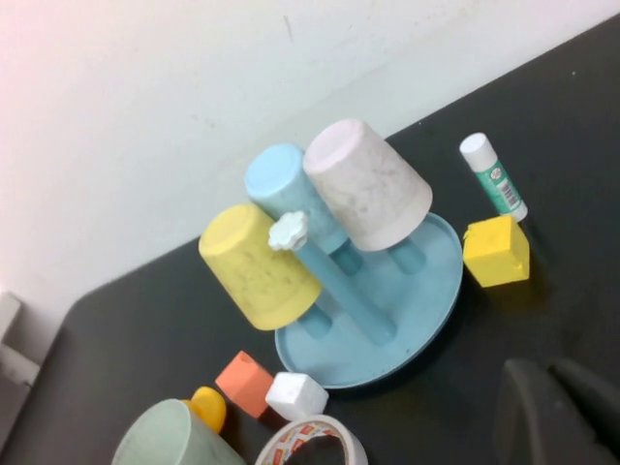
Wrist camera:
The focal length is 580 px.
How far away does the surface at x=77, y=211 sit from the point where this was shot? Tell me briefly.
The surface at x=77, y=211 sits 77.0cm from the camera.
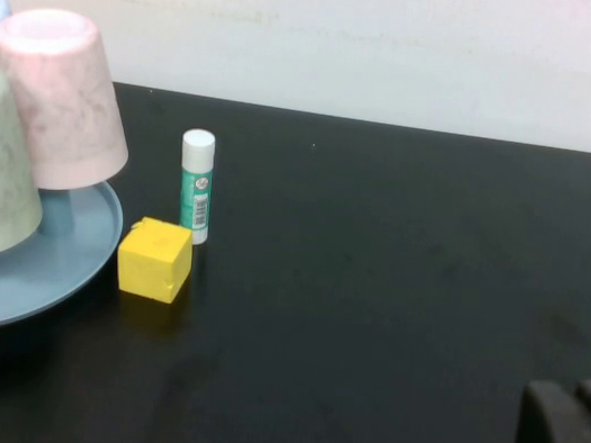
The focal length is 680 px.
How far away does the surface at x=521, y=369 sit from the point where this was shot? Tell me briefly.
The surface at x=521, y=369 sits 34.2cm from the camera.
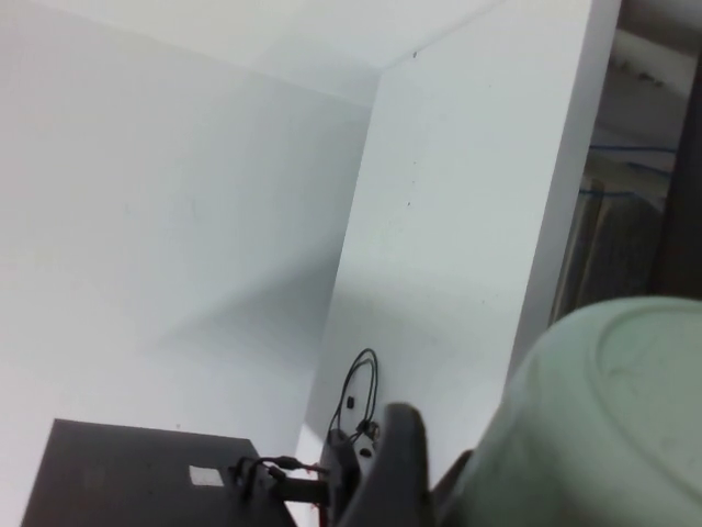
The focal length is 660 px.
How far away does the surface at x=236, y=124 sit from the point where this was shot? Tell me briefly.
The surface at x=236, y=124 sits 126.3cm from the camera.
